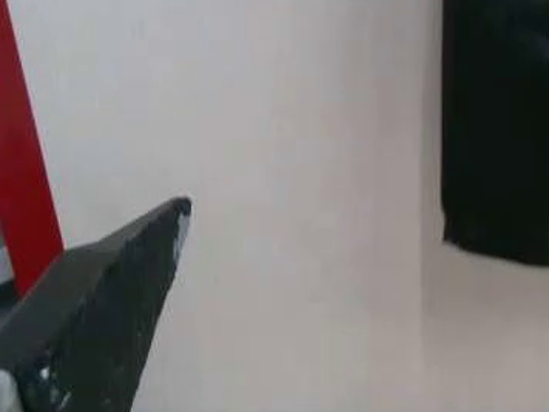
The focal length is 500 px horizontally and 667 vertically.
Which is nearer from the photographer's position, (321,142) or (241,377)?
(321,142)

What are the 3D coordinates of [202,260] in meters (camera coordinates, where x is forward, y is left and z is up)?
(0.565, 0.076, -0.045)

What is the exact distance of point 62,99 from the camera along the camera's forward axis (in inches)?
20.32

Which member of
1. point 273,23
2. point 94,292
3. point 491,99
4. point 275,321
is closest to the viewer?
point 94,292

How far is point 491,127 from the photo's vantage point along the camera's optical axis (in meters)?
0.351

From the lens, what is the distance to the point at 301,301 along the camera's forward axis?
22.41 inches

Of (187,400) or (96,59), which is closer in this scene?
(96,59)

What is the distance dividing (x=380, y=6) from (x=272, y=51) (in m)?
0.105

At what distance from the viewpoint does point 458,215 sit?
1.274ft

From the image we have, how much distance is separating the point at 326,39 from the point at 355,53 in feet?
0.095

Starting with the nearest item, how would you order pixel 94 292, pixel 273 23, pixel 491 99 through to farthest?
1. pixel 94 292
2. pixel 491 99
3. pixel 273 23

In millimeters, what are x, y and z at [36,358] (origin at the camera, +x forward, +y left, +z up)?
(78, 35, -17)

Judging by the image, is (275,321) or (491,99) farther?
(275,321)

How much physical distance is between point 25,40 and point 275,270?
0.293 metres

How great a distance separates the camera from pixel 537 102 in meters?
0.331

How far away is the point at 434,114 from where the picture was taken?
0.476 meters

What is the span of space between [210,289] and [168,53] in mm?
201

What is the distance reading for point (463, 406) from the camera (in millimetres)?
597

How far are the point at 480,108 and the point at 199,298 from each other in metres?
0.355

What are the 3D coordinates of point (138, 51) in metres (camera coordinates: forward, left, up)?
(0.490, 0.125, 0.108)

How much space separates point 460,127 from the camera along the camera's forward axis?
363 mm

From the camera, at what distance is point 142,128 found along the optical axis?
518mm

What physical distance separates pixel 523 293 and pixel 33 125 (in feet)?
2.036
